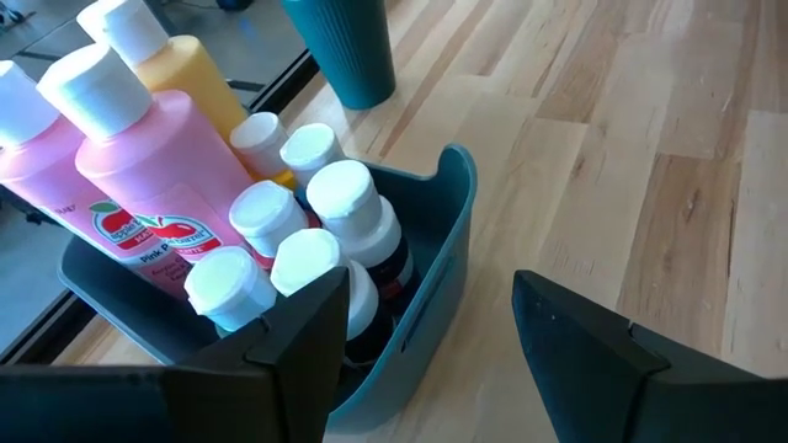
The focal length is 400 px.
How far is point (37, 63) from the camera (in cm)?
305.9
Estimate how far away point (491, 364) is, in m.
0.201
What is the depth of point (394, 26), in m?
0.445
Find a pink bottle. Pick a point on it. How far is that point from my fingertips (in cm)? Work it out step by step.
Where the fingertips would meet: at (433, 294), depth ≈ 11.0 cm
Pink bottle: at (156, 159), depth ≈ 14.4 cm
Ahead = object depth - fingertip depth = 14.4 - 11.0 = 3.4 cm
Right of the fingertips ≈ -9.7 cm
Down from the fingertips ≈ -4.3 cm
Straight-line distance = sqrt(ahead^2 + right^2 + down^2) = sqrt(3.4^2 + (-9.7)^2 + (-4.3)^2) = 11.1 cm
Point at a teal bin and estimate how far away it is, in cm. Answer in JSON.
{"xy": [431, 201], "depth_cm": 22.3}
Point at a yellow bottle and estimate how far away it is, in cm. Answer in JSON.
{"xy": [170, 62], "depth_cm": 18.2}
